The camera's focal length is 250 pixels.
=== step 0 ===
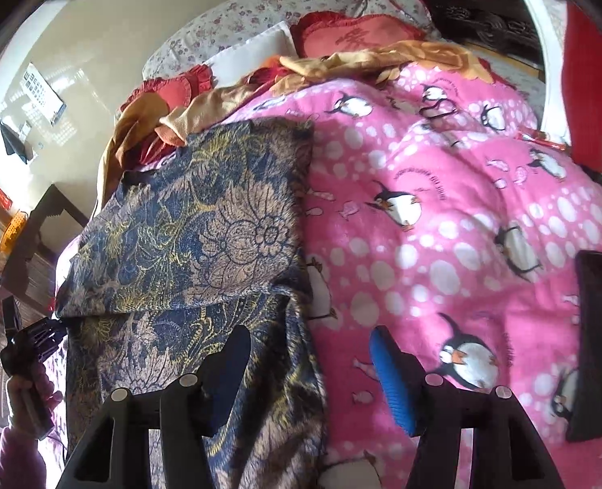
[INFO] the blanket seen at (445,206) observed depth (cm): 16.7
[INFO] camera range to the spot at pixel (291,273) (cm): 16.2
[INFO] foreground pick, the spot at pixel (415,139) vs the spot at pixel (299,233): spot at pixel (299,233)
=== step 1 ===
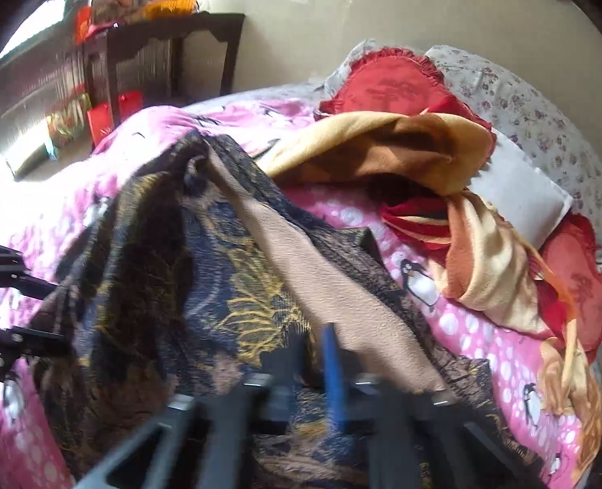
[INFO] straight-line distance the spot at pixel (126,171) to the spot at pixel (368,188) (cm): 27.8
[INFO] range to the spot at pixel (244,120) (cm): 39.8
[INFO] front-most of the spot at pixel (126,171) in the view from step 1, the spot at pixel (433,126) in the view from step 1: spot at pixel (433,126) in the view from step 1
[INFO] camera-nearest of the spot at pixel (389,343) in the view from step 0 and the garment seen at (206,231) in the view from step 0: spot at pixel (389,343) in the view from step 0
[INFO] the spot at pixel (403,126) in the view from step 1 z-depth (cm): 18.0
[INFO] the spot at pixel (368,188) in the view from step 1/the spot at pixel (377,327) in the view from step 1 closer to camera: spot at pixel (377,327) in the view from step 1
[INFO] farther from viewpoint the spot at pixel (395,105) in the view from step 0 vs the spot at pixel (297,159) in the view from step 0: spot at pixel (395,105) in the view from step 0
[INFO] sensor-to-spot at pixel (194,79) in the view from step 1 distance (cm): 155.6
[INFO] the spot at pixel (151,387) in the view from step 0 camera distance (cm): 16.5
